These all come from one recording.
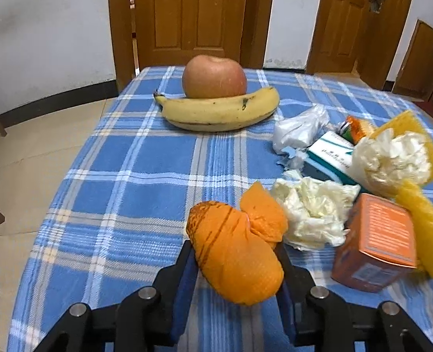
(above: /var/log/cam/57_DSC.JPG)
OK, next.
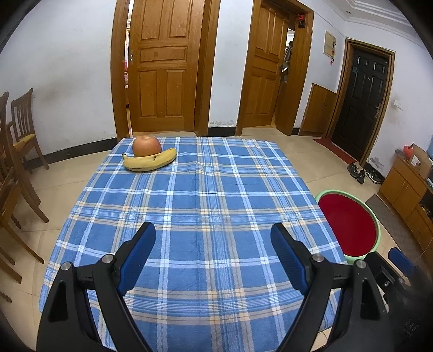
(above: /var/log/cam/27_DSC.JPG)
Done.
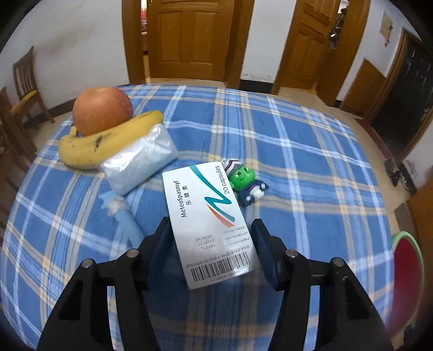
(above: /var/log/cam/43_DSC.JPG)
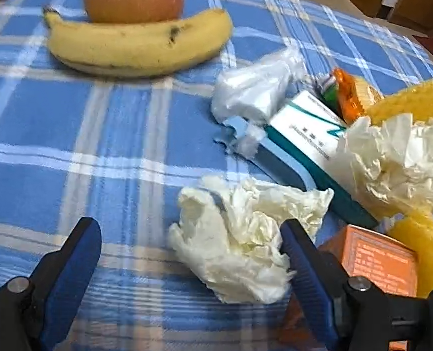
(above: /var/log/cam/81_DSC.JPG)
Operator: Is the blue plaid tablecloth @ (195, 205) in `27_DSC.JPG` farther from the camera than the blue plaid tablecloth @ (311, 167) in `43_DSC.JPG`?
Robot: Yep
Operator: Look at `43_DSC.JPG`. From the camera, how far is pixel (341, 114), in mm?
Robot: ~1569 mm
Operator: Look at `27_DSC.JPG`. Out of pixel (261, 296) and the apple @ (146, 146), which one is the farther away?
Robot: The apple @ (146, 146)
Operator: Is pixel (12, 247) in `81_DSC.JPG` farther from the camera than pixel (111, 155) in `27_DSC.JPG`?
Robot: Nope
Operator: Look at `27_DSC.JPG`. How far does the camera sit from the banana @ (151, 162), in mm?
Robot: ~363 mm
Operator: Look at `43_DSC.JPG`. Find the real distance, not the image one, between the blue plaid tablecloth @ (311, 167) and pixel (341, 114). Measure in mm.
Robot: ~2229 mm
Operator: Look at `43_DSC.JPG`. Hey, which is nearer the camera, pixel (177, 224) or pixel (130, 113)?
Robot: Pixel (177, 224)
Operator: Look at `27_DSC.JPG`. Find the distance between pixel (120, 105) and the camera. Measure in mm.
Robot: ~1307 mm
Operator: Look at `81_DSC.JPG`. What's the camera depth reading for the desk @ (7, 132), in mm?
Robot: ~148 mm
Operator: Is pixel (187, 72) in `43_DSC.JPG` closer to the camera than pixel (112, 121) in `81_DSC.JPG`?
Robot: Nope
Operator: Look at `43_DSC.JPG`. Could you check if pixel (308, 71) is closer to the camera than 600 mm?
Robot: Nope
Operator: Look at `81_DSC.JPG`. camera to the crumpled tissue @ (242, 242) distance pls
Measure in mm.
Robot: ~112 mm
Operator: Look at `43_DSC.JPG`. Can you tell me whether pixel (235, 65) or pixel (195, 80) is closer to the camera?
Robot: Pixel (235, 65)
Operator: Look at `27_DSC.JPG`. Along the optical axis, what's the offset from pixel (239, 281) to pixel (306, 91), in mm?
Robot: ~1690 mm
